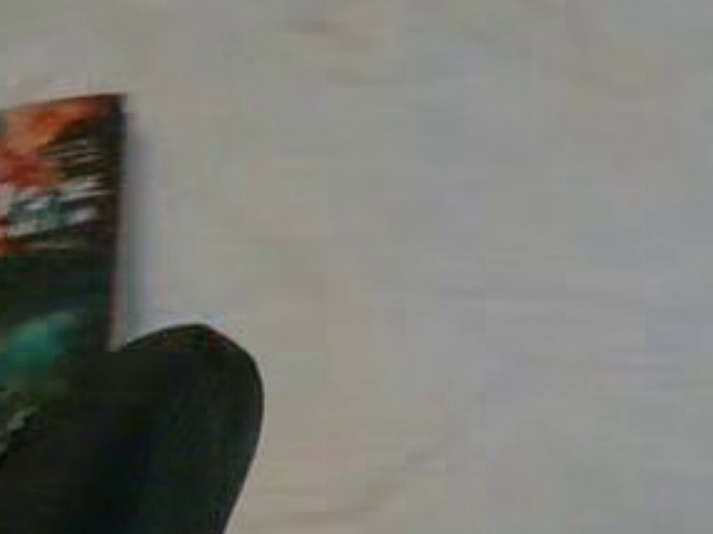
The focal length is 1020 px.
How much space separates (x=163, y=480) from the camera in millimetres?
78

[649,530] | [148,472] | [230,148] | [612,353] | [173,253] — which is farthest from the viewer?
[230,148]

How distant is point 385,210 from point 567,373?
116 mm

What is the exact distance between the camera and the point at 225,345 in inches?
3.98

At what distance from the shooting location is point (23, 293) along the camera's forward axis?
15.15 inches

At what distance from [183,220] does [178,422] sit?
34.9 cm

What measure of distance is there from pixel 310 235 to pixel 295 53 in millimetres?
159

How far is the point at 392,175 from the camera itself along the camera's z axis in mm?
440

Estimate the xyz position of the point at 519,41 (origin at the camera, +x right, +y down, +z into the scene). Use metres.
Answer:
(0.086, -0.117, 0.528)

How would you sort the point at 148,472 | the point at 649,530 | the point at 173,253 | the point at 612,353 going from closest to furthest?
the point at 148,472
the point at 649,530
the point at 612,353
the point at 173,253

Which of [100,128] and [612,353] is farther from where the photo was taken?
[100,128]

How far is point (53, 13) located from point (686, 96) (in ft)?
1.161

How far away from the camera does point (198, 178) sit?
452 mm

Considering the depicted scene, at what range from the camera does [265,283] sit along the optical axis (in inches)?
15.43

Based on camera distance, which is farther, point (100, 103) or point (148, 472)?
point (100, 103)

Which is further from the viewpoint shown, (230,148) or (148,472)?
(230,148)

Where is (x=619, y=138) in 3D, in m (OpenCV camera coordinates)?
(0.118, -0.057, 0.446)

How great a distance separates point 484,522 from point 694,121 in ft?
0.779

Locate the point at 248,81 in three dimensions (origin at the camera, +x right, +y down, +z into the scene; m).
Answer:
(-0.052, -0.091, 0.517)

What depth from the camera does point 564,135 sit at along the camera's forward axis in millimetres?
453

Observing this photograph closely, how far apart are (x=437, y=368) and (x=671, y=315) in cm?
8.8

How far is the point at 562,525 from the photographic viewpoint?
0.300 meters

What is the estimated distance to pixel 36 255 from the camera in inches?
15.77
